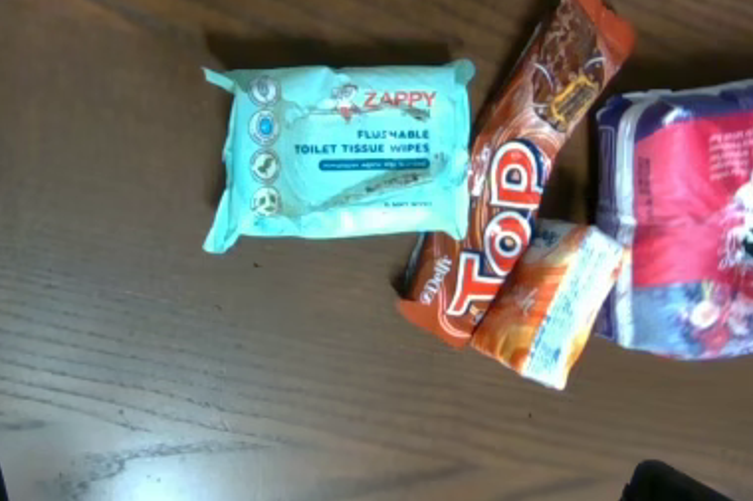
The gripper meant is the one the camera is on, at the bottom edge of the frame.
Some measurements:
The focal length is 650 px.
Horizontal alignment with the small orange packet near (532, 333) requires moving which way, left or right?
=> Right.
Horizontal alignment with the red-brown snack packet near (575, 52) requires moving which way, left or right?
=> Right.
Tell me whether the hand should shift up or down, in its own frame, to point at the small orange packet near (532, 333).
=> Down.
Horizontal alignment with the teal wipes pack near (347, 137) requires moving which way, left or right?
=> Right.
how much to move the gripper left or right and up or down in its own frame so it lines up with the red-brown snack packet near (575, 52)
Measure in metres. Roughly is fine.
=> Right 0.12 metres; up 0.03 metres.
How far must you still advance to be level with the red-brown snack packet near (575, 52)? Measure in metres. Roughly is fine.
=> 0.23 metres.
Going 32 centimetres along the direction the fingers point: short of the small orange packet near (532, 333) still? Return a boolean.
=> False
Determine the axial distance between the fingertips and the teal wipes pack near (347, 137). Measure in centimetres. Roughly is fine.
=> 20 centimetres.
